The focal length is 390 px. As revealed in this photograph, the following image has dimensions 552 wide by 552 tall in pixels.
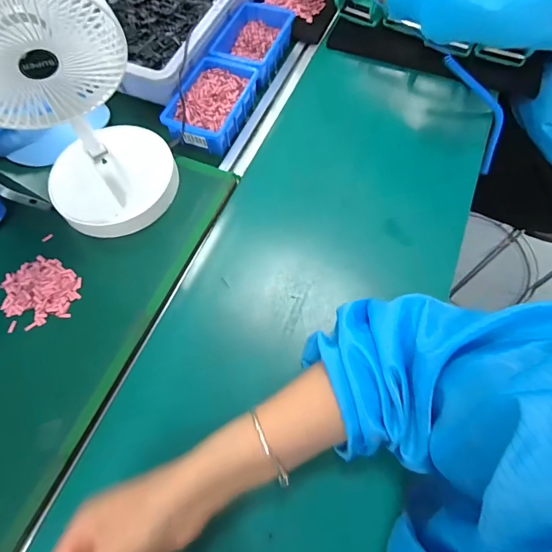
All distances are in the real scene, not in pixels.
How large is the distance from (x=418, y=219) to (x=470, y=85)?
0.247 m

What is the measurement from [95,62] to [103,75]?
0.016 meters

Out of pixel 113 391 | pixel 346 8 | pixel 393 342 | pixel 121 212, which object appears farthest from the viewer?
pixel 346 8

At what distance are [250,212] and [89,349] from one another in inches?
9.98

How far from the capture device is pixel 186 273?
19.07 inches

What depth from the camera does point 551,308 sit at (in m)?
0.291

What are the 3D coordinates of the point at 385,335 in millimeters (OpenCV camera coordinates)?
(97, 50, 357)

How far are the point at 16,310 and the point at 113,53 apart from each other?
1.012 ft

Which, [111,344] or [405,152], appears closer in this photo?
[111,344]

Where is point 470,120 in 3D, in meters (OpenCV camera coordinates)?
(0.299, -0.241, 0.578)

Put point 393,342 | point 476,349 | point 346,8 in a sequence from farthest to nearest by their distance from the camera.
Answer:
point 346,8
point 393,342
point 476,349

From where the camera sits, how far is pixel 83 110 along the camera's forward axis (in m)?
0.407

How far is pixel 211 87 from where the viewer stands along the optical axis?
571mm

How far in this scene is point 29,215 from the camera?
19.84 inches

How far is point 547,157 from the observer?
64.7 cm

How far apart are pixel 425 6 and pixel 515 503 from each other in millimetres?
521

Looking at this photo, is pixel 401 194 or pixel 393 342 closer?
pixel 393 342

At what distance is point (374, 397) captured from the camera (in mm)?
352

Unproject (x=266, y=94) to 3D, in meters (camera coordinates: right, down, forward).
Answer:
(-0.016, -0.300, 0.614)

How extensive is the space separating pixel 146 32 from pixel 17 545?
725 millimetres

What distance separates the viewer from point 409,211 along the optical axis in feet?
1.713

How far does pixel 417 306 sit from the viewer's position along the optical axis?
1.178 feet

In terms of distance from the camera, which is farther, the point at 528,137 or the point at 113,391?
the point at 528,137
